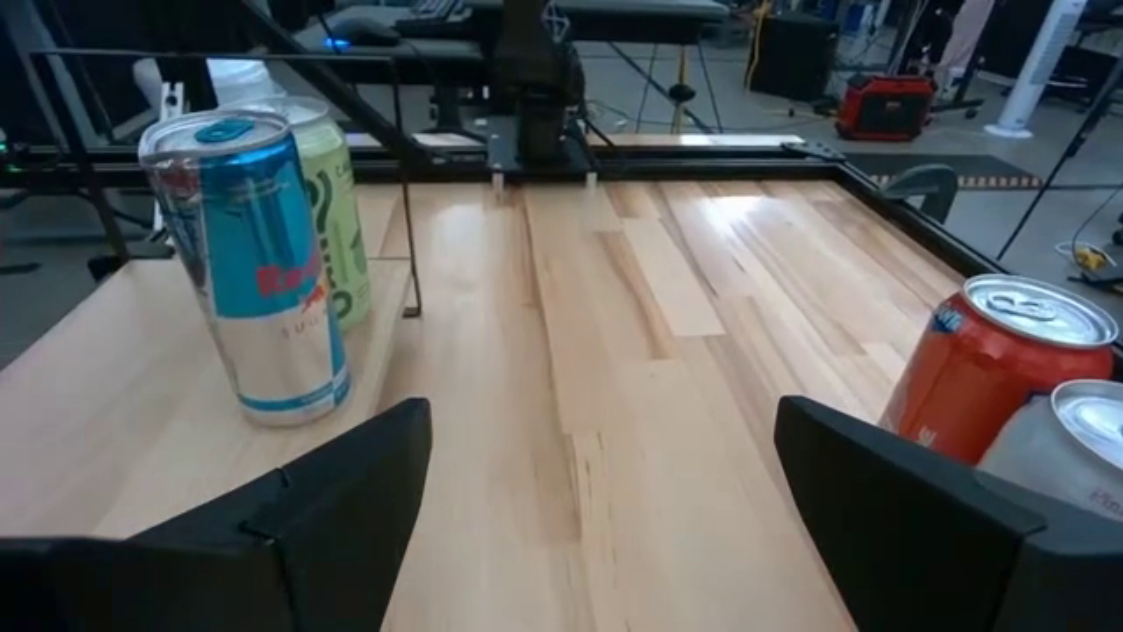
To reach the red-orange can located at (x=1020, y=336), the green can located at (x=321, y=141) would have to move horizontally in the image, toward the right.
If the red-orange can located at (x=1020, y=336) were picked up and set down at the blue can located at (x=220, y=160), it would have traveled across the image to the left.
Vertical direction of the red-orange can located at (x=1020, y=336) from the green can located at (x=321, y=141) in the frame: down
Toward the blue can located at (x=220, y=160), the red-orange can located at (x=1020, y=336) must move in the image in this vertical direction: up.
